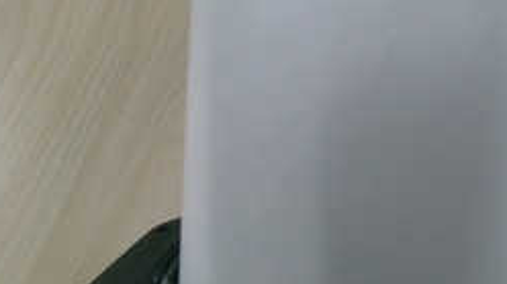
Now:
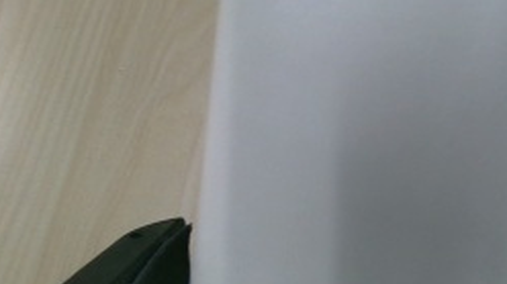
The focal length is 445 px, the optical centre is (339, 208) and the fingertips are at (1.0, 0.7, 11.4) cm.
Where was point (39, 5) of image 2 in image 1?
[56, 50]
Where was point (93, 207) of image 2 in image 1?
[84, 241]
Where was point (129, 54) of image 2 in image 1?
[136, 98]
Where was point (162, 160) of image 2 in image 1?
[158, 200]
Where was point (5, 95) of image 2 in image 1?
[10, 128]
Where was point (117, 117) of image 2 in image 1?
[118, 156]
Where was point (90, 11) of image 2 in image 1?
[104, 58]
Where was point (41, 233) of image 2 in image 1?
[28, 266]
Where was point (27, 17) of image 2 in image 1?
[42, 60]
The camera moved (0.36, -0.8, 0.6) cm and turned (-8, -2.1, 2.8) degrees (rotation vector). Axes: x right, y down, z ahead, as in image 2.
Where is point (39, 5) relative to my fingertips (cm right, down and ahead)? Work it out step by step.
Match in image 1: (56, 50)
Lens distortion: small
Corrected for the turn = (56, 50) rotated by (8, 2.1, -2.8) degrees = (53, -5)
Disparity in x = 53 - 39 = 14 px
Pixels from centre = 53 - 339 = -286 px
Depth = (focal length * move right - pixels from centre * move ahead) / disparity = (445 * 0.36 - (-286) * 0.6) / 14 = (160.2 - (-171.6)) / 14 = 331.8 / 14 = 23.7 cm
Right of the camera ≈ -16.2 cm
Down from the camera ≈ -11.0 cm
Offset = (right, down, depth) - fingertips = (-16.2, -11.0, 23.7) - (1.0, 0.7, 11.4) = (-17.2, -11.7, 12.3) cm
Between the fingers? no
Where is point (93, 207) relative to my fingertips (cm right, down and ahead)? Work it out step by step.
Match in image 1: (84, 241)
Lens distortion: small
Corrected for the turn = (84, 241) rotated by (8, 2.1, -2.8) degrees = (106, 191)
Disparity in y = 191 - 207 = -16 px
Pixels from centre = 191 - 208 = -17 px
Depth = (focal length * move down - pixels from centre * move ahead) / disparity = (445 * (-0.8) - (-17) * 0.6) / (-16) = (-356 - (-10.2)) / (-16) = -345.8 / (-16) = 21.6 cm
Right of the camera ≈ -12.1 cm
Down from the camera ≈ -0.1 cm
Offset = (right, down, depth) - fingertips = (-12.1, -0.1, 21.6) - (1.0, 0.7, 11.4) = (-13.1, -0.8, 10.2) cm
Between the fingers? no
